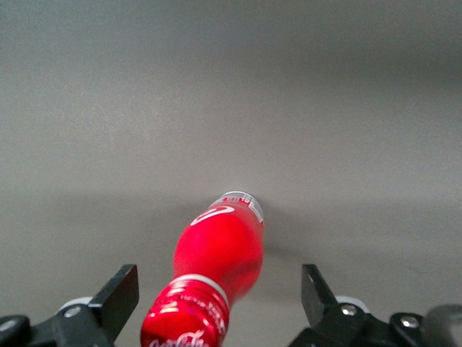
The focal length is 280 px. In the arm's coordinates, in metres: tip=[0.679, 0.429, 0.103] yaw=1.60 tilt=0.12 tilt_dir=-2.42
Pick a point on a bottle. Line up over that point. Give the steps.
Bottle: pixel (217, 277)
Going straight down, the gripper lands at: (216, 269)
Offset right in the picture ~ 0.007 m
Offset up in the picture ~ 0.013 m (as if seen from straight overhead; perspective puts the point's pixel below the landing spot)
Picture right, in the arm's axes = (cos(yaw), sin(yaw)) = (cos(1.60), sin(1.60)) = (-0.029, 1.000)
Picture up, in the arm's axes = (-sin(yaw), cos(yaw)) = (-1.000, -0.029)
Move = offset right * picture right + offset up * picture up = 0.007 * (-0.029, 1.000) + 0.013 * (-1.000, -0.029) = (-0.013, 0.007) m
New position = tip + move = (0.679, 0.429) + (-0.013, 0.007) = (0.666, 0.436) m
Distance to move = sqrt((-0.013)**2 + 0.007**2) = 0.015 m
Already lined up (within 0.02 m)? 0.015 < 0.02, so yes
